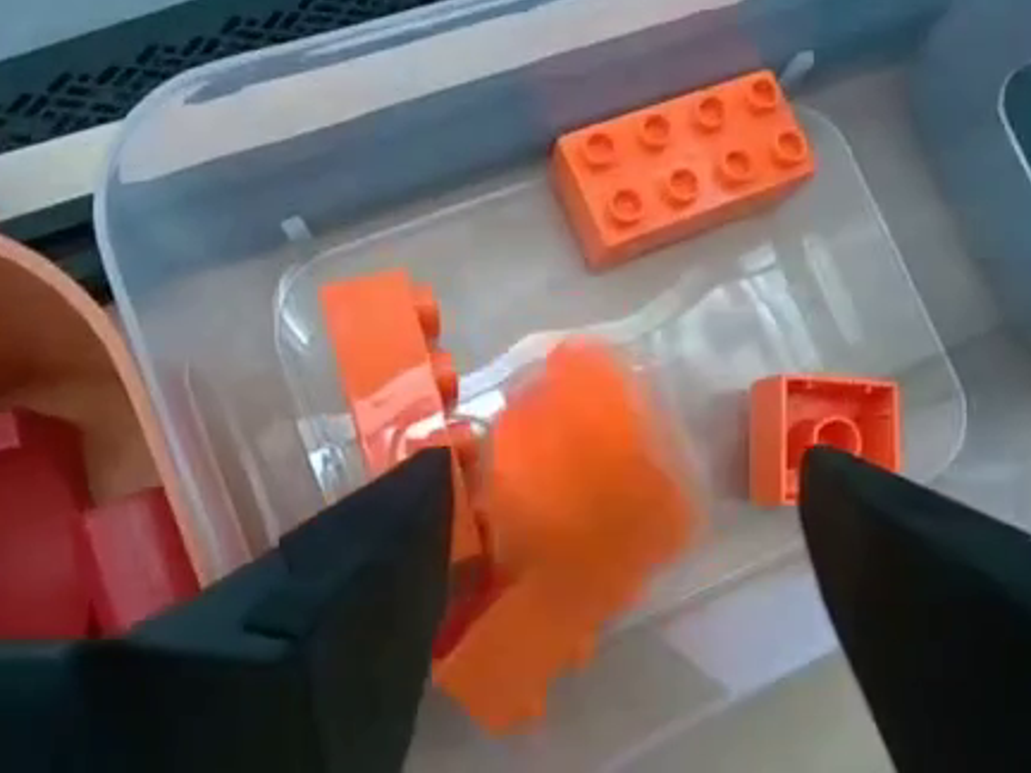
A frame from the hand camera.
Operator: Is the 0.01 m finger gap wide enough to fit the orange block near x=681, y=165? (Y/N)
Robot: N
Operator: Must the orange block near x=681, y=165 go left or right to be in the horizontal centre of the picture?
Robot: left
